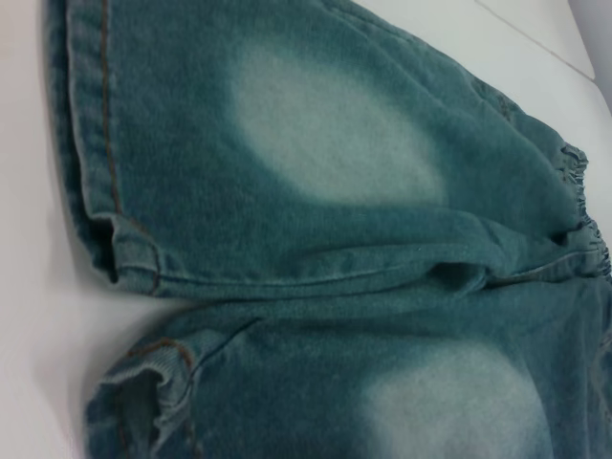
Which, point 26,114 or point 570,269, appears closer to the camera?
point 26,114

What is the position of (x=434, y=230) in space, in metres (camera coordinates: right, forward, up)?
(0.078, 0.337, 0.001)

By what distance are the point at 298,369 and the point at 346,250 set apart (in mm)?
65

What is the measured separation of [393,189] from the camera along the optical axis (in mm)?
355

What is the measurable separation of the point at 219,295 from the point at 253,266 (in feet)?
0.102

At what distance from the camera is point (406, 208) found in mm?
333

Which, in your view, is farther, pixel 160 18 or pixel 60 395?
pixel 160 18

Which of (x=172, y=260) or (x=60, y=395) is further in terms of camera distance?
(x=172, y=260)

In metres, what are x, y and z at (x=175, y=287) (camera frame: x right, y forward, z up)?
(-0.044, 0.209, -0.020)

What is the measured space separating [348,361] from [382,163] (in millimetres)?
140

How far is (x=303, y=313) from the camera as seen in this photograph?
0.810ft

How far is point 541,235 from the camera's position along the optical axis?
484mm

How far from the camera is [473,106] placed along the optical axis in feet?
1.401

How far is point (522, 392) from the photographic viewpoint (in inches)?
14.48

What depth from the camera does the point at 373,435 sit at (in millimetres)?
266

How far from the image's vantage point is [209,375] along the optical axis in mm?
211

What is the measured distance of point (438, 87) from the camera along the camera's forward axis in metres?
0.415

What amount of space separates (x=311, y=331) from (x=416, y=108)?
7.88 inches

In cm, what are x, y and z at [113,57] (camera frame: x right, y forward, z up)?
(-7.6, 23.9, 7.1)

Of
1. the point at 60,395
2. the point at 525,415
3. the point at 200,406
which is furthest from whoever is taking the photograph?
the point at 525,415

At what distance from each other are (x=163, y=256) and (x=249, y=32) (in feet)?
0.492

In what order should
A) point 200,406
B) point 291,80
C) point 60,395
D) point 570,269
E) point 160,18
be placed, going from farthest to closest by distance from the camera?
point 570,269, point 291,80, point 160,18, point 200,406, point 60,395

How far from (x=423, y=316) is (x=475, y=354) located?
1.92 inches
